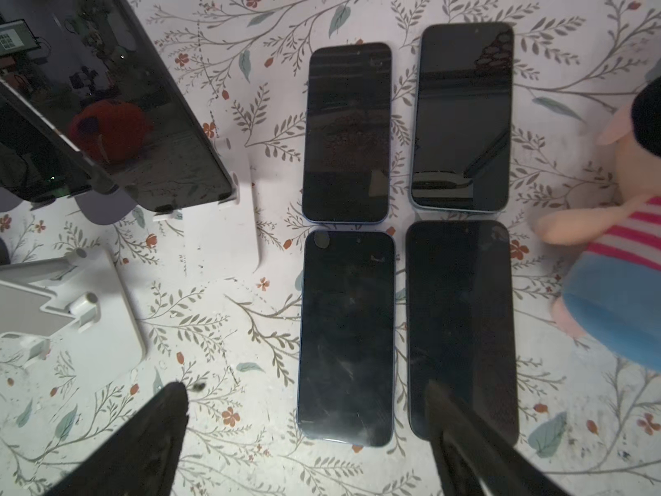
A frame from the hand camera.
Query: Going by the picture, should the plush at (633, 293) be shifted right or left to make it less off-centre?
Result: left
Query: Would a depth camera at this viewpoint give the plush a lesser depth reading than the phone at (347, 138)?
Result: yes
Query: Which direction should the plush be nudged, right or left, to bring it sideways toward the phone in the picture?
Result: left
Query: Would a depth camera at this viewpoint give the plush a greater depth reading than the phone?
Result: no
